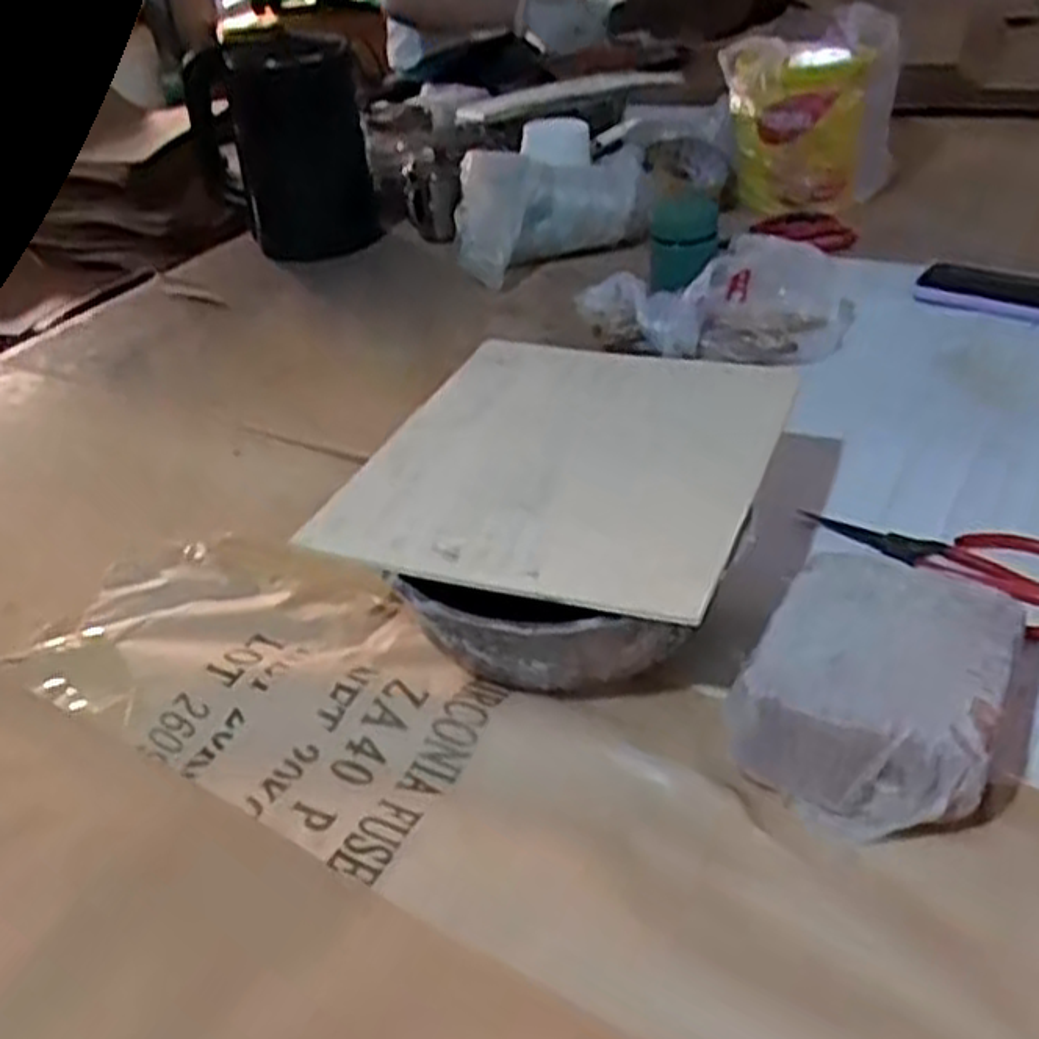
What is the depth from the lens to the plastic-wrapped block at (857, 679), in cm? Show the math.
Edges: (901, 563), (834, 833)
Actual span parallel to the image plane ~ 14.1 cm
Span in the image = sqrt((901 - 834)**2 + (833 - 563)**2) = 278 px
Focal length ~ 1050 px
Distance from the camera = focal length * actual span / span in the image = 1050 * 14.1 / 278 = 53.3 cm
